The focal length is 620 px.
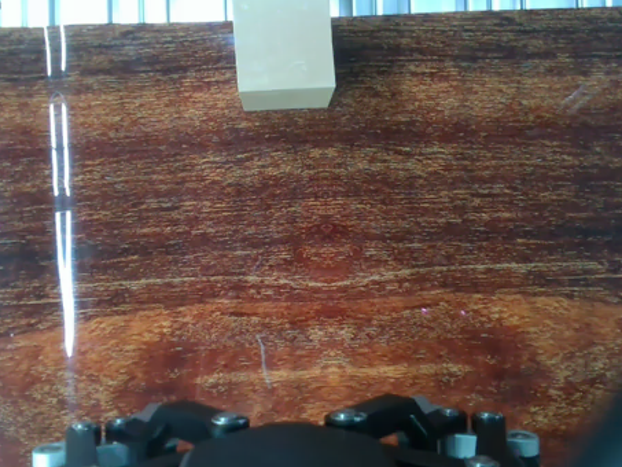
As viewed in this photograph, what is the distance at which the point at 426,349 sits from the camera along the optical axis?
1.398 feet

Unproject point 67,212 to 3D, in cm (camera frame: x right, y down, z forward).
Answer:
(-16.4, -1.4, 41.6)

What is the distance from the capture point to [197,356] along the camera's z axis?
0.420 meters

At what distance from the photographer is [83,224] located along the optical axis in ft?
1.366

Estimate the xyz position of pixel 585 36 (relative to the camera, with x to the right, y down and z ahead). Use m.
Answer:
(0.188, -0.135, 0.431)

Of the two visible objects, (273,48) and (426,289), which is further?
(426,289)

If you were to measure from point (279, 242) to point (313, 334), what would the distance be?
0.067 meters

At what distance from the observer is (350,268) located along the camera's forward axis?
424 millimetres

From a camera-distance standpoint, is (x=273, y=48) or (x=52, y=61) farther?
(x=52, y=61)

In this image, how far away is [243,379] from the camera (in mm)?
422

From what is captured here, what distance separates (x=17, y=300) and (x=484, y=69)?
0.353 metres

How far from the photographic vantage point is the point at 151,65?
0.419 m

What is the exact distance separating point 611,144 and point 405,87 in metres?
0.147

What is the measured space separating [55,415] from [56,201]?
0.144 meters

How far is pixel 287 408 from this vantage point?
42.3 cm

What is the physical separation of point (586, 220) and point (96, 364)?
1.140 ft

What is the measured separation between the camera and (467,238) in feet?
1.403

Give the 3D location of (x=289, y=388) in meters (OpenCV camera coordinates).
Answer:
(-0.015, 0.105, 0.423)

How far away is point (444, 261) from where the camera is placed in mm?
427

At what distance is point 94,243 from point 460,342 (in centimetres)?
25.8

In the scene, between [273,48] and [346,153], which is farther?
[346,153]
